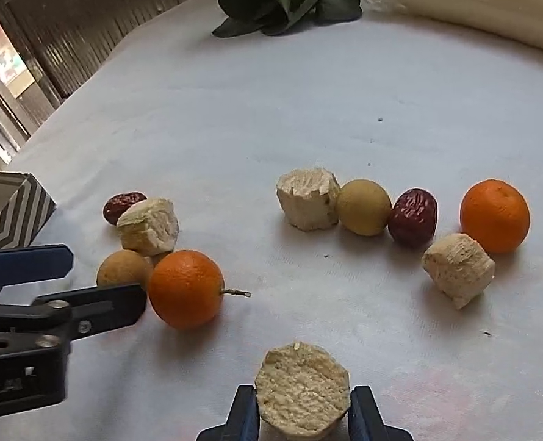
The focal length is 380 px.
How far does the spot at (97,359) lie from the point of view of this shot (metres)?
Estimated at 0.160 m.
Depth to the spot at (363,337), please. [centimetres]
I'd estimate 13.6 cm.
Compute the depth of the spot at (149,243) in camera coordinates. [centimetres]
About 17.5 cm from the camera.
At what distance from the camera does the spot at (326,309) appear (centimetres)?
That's 14.8 cm.
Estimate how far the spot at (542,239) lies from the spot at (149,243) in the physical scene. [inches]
Estimated: 7.3 in.
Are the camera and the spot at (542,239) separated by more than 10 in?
no
